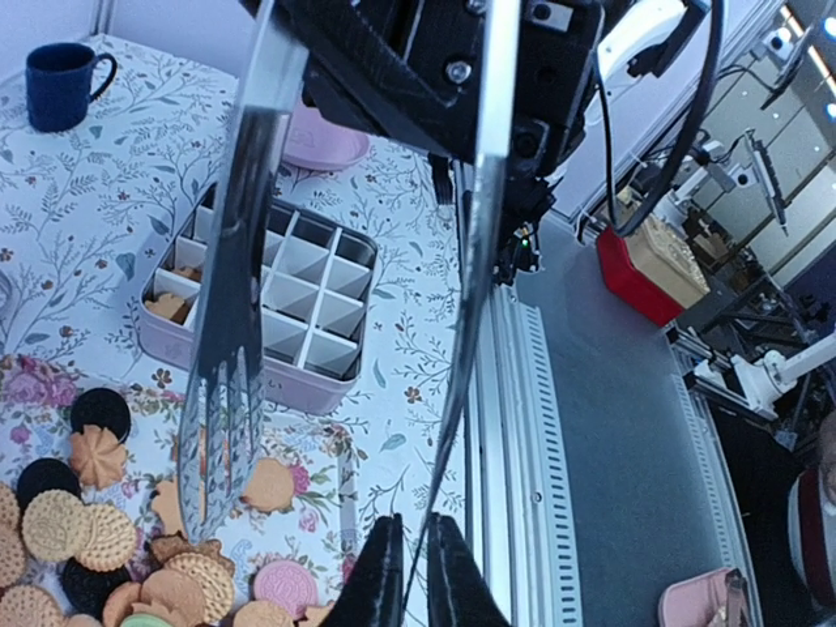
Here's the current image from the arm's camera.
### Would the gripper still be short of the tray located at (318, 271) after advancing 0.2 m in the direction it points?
Yes.

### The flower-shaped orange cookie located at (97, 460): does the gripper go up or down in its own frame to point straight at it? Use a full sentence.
To aim directly at the flower-shaped orange cookie located at (97, 460), the end effector must shift, in its own frame, down.

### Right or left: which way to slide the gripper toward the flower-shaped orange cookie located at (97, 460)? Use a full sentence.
The flower-shaped orange cookie located at (97, 460) lies to the gripper's left.

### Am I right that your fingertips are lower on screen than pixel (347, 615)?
No.

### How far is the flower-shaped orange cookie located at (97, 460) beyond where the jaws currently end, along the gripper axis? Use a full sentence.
Depth-wise, along the approach, the flower-shaped orange cookie located at (97, 460) lies in front of the fingers by 10 cm.

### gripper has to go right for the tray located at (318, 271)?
No.

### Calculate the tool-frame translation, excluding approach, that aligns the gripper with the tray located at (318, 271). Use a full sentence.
In the gripper's frame, pointing the fingers straight at the tray located at (318, 271) calls for a shift of 9 cm to the left and 5 cm down.

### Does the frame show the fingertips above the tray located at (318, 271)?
No.

